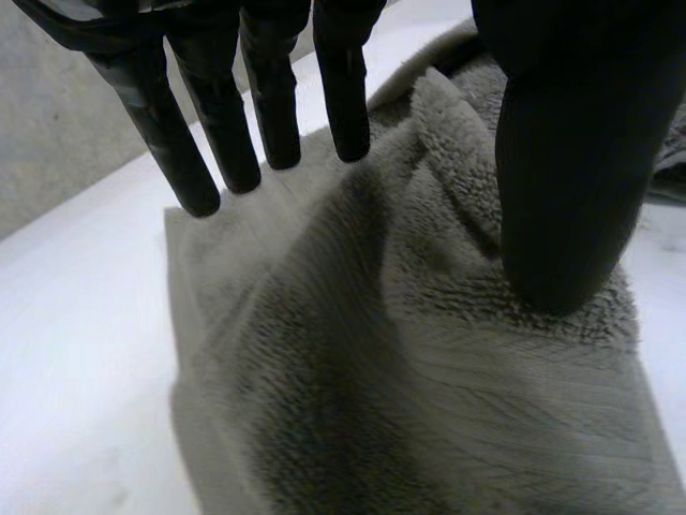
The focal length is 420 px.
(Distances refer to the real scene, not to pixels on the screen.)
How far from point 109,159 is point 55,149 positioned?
0.07 metres

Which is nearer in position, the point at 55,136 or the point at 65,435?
the point at 65,435

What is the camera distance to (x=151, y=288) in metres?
0.29

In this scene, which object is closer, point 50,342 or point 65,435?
point 65,435

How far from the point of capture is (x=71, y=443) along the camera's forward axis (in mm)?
201

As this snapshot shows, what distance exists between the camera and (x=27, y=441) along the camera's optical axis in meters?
0.21

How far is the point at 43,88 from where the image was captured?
0.57 m

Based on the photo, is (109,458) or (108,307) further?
(108,307)

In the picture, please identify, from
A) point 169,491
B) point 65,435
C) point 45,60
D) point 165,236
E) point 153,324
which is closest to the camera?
point 169,491

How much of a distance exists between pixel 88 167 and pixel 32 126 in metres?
0.08

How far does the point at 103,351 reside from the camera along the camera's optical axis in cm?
25.0

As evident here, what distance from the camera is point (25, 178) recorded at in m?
0.59

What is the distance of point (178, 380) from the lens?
0.678 ft

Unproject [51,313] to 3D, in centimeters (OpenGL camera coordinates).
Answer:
(-22.3, -4.0, -31.8)

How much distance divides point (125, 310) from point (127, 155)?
0.46 m

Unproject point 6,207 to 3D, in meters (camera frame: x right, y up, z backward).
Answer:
(-0.481, 0.076, -0.595)

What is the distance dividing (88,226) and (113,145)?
24.1cm

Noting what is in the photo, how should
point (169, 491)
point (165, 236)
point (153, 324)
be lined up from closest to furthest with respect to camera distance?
point (169, 491)
point (153, 324)
point (165, 236)

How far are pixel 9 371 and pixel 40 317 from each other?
0.183 ft

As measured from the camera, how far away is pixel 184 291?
0.26m

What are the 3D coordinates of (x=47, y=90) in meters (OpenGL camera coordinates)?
(-0.407, 0.234, -0.573)

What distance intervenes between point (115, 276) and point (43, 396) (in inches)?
4.21

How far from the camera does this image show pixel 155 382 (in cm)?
21.1
